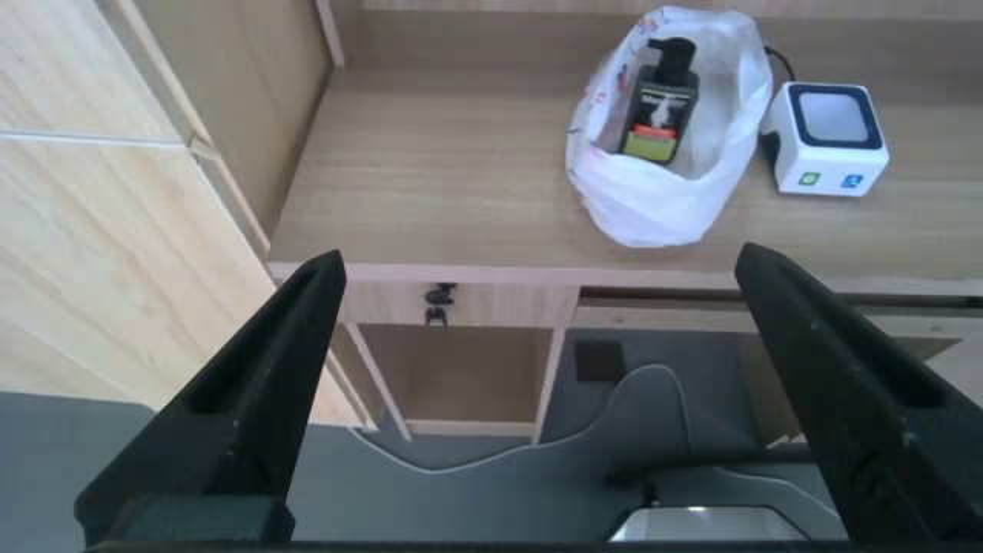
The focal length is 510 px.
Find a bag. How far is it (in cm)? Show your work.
Position in the image: (653, 205)
Opposite edges: (591, 83), (749, 162)
Size in the image = √((749 − 591)² + (162 − 83)²) = 177 px
True size ≈ 16.8 cm
Distance from the camera = focal length × true size / size in the image = 510 × 16.8 / 177 = 48.4 cm
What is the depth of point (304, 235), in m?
0.50
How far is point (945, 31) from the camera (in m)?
0.71
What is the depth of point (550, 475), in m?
1.04
